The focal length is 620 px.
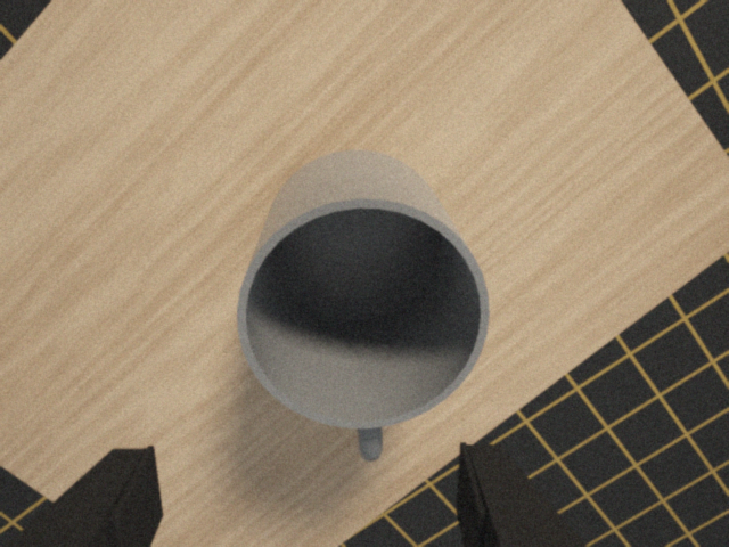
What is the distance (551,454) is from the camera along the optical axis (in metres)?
0.343

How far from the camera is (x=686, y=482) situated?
1.162ft

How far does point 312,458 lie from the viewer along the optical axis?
0.336 m

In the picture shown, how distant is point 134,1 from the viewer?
9.94 inches

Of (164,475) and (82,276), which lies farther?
(164,475)

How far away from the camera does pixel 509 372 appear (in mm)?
322

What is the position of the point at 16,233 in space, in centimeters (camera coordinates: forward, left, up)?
(28.5, 15.9, 1.8)

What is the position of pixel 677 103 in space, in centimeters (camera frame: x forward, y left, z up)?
(27.6, -13.9, 7.6)

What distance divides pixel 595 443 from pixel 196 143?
26.0 cm

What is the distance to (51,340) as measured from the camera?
304 millimetres

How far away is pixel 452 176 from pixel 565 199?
5.5 cm

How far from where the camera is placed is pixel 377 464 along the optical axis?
1.113 ft

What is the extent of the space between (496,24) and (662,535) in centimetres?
30.4

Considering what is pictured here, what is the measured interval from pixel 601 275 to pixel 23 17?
28.1 cm

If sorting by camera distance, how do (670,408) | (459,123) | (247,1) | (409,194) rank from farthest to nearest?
(670,408) > (459,123) > (247,1) > (409,194)

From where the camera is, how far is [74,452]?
1.077ft

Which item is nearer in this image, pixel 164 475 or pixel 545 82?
pixel 545 82
